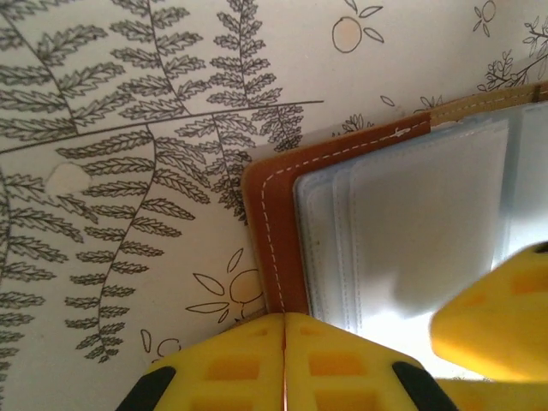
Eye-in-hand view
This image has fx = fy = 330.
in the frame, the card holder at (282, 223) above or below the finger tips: above
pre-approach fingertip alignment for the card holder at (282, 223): left by 0.000 meters, then up by 0.032 meters
